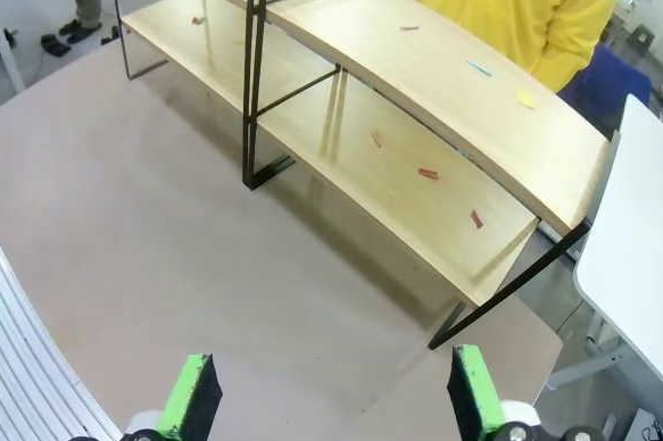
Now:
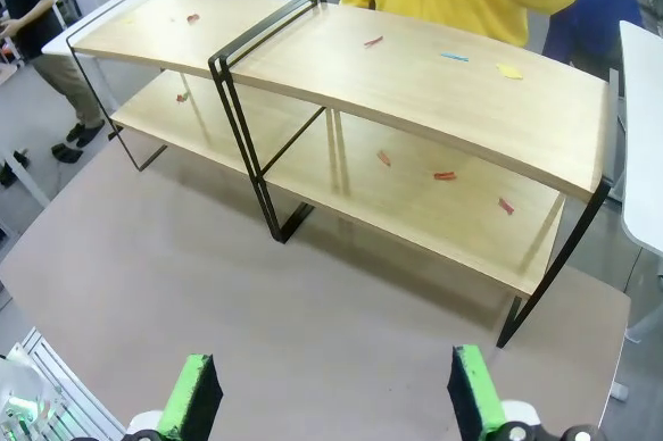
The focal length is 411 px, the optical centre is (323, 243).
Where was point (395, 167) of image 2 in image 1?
[384, 150]
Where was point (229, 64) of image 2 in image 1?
[267, 0]
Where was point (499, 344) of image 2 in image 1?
[431, 346]
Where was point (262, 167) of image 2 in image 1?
[258, 109]
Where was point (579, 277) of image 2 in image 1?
[521, 308]
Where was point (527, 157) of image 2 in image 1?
[521, 177]
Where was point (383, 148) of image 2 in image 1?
[379, 129]
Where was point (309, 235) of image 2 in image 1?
[279, 191]
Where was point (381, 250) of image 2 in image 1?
[343, 225]
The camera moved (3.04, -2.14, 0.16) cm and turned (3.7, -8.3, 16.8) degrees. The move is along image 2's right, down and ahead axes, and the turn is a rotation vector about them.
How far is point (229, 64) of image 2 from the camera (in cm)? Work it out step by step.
In image 1: (267, 0)
Lens distortion: too large to triangulate
Depth ≈ 42.5 cm
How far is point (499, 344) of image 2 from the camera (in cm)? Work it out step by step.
In image 1: (431, 346)
Lens distortion: too large to triangulate
Depth ≈ 55.6 cm
